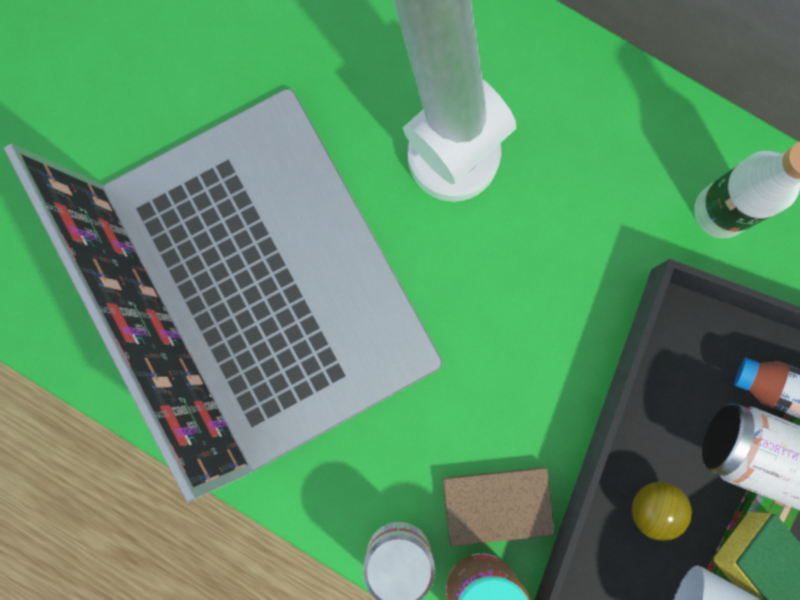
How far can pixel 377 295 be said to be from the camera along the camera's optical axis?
1.083m

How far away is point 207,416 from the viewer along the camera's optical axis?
1.010 metres

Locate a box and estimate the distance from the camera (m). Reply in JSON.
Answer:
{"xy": [498, 506], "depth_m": 1.047}

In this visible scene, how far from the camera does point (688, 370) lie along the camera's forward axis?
1.084 meters

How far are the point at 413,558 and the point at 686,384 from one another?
35.2 cm

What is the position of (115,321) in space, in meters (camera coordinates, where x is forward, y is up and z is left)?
(0.899, -0.019, 0.248)

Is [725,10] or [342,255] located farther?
[725,10]

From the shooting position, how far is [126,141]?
111.3 centimetres

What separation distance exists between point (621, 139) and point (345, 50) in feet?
1.034

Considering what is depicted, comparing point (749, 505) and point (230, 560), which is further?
point (230, 560)

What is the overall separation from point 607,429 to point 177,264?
47.4 centimetres

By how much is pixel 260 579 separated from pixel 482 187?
1.046 metres

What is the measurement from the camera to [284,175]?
3.600 feet

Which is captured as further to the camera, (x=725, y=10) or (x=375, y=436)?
(x=725, y=10)

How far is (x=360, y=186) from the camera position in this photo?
43.63 inches

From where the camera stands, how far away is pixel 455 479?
1050 mm

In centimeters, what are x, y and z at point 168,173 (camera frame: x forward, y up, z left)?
(109.7, 13.5, 24.6)

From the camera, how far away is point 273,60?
1.123m
